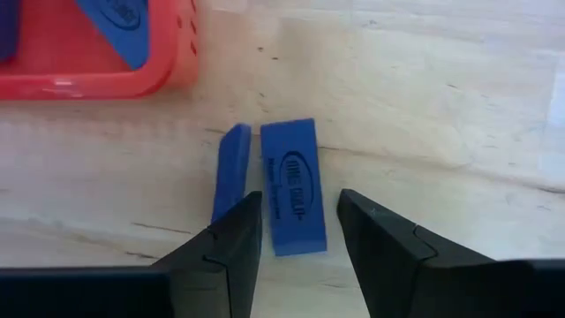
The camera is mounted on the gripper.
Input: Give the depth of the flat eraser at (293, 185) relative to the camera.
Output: 4.1 inches
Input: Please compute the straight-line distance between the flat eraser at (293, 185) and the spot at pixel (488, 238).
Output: 3.1 inches
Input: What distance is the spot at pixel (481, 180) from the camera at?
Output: 4.3 inches
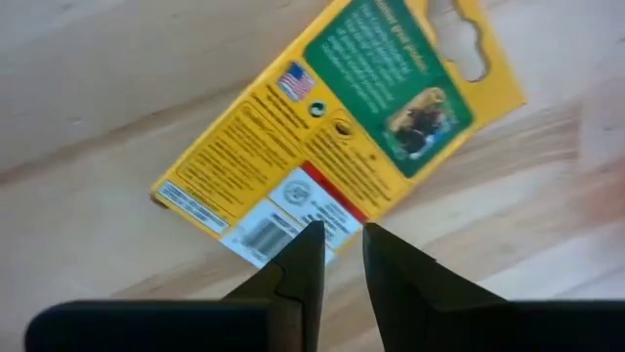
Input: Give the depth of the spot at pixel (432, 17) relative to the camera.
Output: 4.2 inches
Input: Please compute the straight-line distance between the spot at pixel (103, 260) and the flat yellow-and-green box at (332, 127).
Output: 3.8 inches
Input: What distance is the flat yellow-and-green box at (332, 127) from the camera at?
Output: 4.0 inches
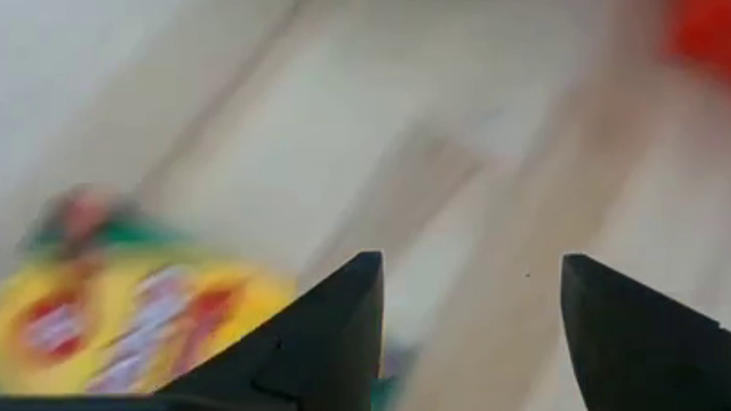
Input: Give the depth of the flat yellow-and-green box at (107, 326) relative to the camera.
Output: 6.8 inches
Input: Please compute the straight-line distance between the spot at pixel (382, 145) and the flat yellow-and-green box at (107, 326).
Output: 4.0 inches
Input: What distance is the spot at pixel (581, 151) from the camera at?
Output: 9.3 inches
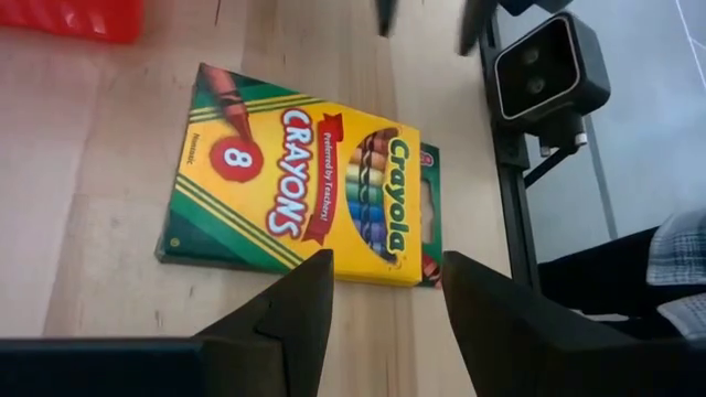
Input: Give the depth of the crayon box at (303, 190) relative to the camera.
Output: 5.4 inches
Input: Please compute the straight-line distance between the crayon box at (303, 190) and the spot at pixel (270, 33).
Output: 2.8 inches
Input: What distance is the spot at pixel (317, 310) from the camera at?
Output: 3.2 inches
